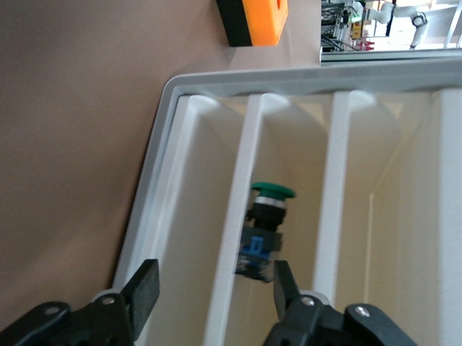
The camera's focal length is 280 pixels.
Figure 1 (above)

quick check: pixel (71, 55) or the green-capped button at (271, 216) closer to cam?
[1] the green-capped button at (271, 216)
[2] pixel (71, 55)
[2]
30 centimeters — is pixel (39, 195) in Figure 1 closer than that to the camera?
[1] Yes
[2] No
[1]
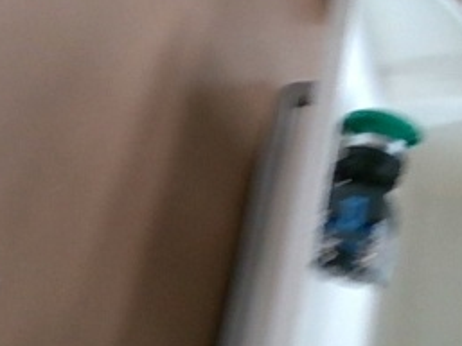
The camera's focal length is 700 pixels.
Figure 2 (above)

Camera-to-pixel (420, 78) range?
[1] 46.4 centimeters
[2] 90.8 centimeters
[1]
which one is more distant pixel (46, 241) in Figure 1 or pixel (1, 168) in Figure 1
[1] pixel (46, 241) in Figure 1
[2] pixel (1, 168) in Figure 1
[1]
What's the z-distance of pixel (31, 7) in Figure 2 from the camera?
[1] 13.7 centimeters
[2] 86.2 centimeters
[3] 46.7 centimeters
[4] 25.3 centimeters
[4]
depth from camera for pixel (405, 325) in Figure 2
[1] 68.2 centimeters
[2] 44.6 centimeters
[2]
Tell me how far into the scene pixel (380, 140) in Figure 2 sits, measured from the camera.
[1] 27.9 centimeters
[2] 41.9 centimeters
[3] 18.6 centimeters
[2]
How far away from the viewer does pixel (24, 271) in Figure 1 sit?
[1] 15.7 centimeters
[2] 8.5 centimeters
[1]
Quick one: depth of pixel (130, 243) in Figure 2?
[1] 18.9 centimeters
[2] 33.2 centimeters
[2]
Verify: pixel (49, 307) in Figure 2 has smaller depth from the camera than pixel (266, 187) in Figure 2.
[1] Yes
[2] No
[1]
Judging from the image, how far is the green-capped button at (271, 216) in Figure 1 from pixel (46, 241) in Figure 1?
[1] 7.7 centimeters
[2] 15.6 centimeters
[2]
